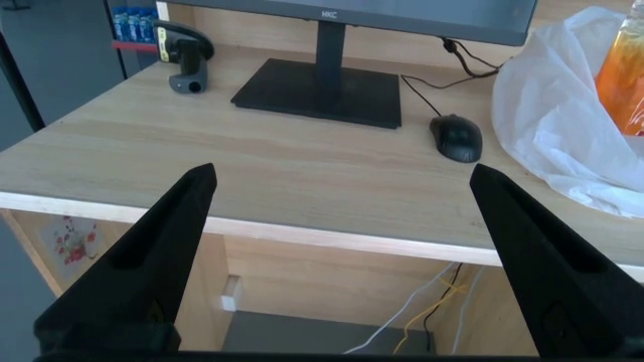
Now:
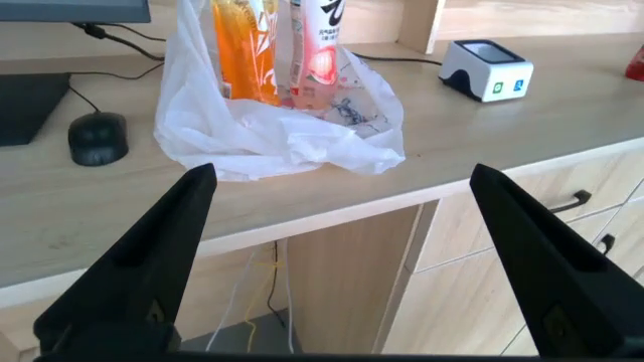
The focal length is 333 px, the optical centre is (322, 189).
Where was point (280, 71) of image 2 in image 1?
hidden
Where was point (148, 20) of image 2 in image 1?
[520, 44]
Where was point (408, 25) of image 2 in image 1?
out of view
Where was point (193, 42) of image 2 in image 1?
[573, 71]
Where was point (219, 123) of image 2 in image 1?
[605, 153]
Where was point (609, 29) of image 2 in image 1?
out of view
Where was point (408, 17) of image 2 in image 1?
out of view
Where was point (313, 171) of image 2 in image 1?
out of view
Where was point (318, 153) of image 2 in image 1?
out of view
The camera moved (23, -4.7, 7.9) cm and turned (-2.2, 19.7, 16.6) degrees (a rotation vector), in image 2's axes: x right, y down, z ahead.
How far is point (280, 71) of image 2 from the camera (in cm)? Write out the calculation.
Match in image 1: hidden, so can't triangulate
Estimated depth ≈ 49.6 cm
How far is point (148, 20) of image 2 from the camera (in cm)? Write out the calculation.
Match in image 1: (520, 44)
Lens distortion: small
With the camera's turn undone = (520, 44) rotated by (2.2, -19.7, -16.6) degrees = (346, 14)
Parallax in x = 346 - 148 = 198 px
Pixels from centre = 346 - 322 = 24 px
Depth = (focal length × move right - pixels from centre × move ahead) / parallax = (333 × 23 - 24 × 7.9) / 198 = (7659 - 189.6) / 198 = 7469.4 / 198 = 37.7 cm
